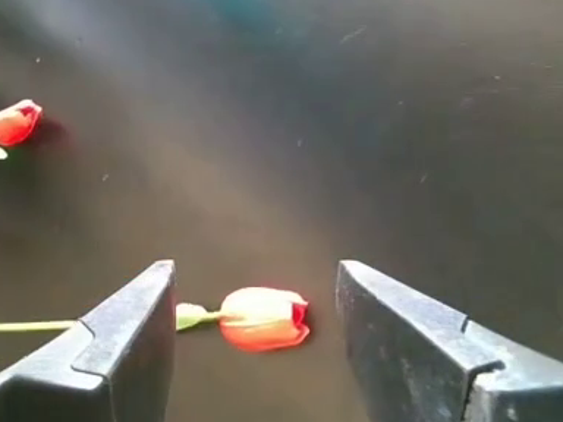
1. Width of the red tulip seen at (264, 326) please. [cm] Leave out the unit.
4.4
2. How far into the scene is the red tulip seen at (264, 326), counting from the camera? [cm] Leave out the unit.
25.2
